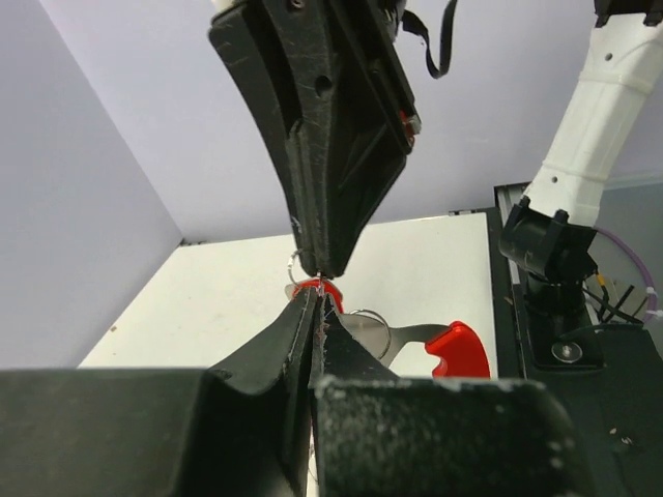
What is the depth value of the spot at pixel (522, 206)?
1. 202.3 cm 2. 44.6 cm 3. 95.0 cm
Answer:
2
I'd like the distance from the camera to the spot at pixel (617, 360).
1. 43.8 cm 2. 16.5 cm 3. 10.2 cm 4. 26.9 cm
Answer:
1
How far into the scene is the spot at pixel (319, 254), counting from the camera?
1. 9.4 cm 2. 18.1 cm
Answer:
2
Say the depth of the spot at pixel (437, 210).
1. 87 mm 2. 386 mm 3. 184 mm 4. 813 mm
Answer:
4
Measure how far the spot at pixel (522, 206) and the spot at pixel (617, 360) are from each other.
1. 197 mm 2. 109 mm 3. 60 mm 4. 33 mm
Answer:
1
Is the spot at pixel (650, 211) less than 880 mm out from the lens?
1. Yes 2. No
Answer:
1
